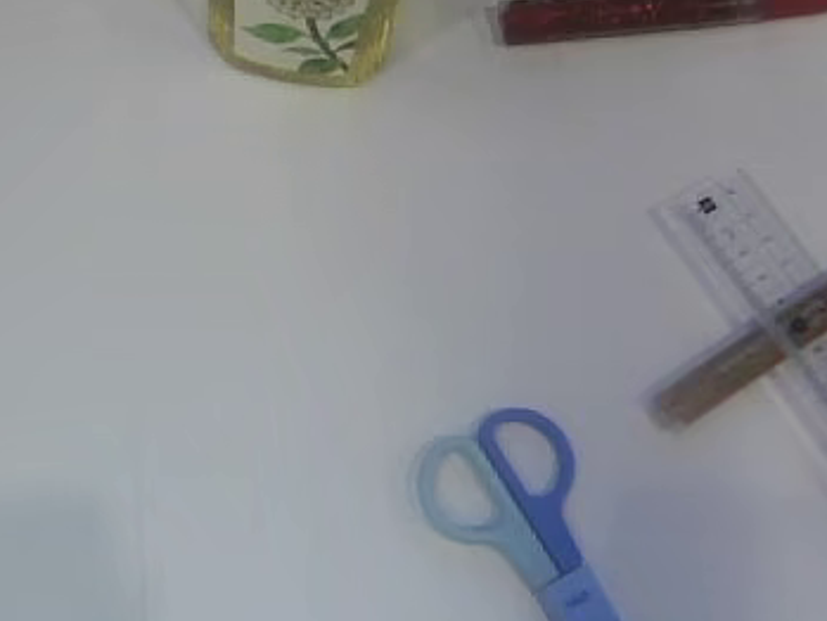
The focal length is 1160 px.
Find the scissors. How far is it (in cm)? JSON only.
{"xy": [524, 529], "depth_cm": 35.5}
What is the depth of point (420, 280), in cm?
37.7
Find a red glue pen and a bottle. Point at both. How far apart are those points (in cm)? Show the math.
Red glue pen: at (745, 1), depth ≈ 41.9 cm
Bottle: at (297, 13), depth ≈ 35.5 cm
Difference across the image ≈ 15.7 cm
Depth difference = 41.9 - 35.5 = 6.4 cm
Total distance = √(difference across the image² + depth difference²) = √(15.7² + 6.4²) = 17.0 cm
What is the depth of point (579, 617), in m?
0.350
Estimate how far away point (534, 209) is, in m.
0.392
